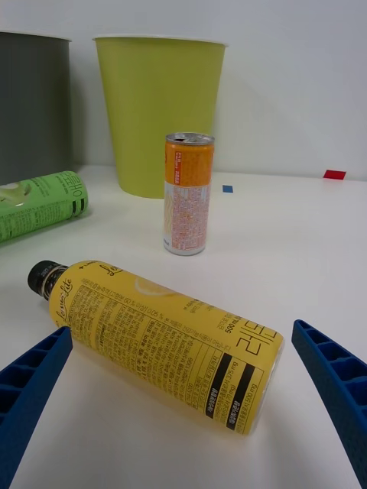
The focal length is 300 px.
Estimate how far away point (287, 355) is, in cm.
24.3
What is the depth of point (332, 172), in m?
0.651
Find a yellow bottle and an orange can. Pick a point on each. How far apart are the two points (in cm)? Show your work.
Yellow bottle: pixel (160, 344), depth ~ 18.0 cm
Orange can: pixel (187, 195), depth ~ 31.8 cm
Offset in the image plane ~ 11.4 cm
Depth offset = 31.8 - 18.0 = 13.8 cm
Distance = sqrt(offset in the image plane**2 + depth offset**2) = sqrt(11.4**2 + 13.8**2) = 17.9 cm
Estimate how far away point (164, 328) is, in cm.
18.3
